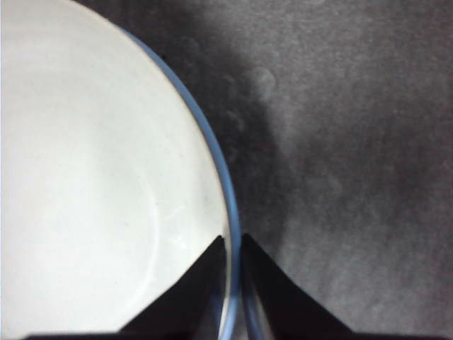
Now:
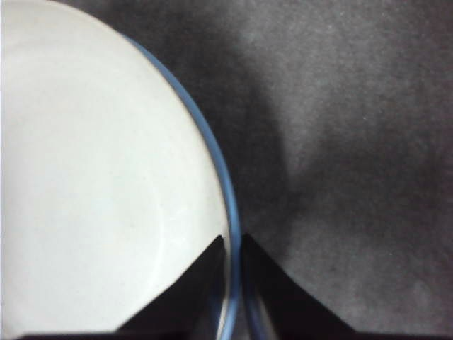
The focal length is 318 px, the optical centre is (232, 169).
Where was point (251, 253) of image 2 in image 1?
on the gripper
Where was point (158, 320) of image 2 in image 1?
on the gripper
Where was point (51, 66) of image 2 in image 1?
out of view
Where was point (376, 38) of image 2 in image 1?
out of view
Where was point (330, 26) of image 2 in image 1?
out of view
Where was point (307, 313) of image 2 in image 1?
on the gripper
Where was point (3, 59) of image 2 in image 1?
out of view
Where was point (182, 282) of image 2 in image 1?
on the gripper
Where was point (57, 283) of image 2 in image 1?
out of view
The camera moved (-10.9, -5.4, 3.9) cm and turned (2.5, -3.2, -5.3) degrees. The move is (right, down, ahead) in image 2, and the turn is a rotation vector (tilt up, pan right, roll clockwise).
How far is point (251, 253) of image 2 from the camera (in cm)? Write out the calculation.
Same point in image 1: it moves with the camera, so can't triangulate
Estimated depth ≈ 10.4 cm
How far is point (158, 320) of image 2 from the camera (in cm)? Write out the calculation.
Same point in image 1: it moves with the camera, so can't triangulate
Estimated depth ≈ 7.0 cm
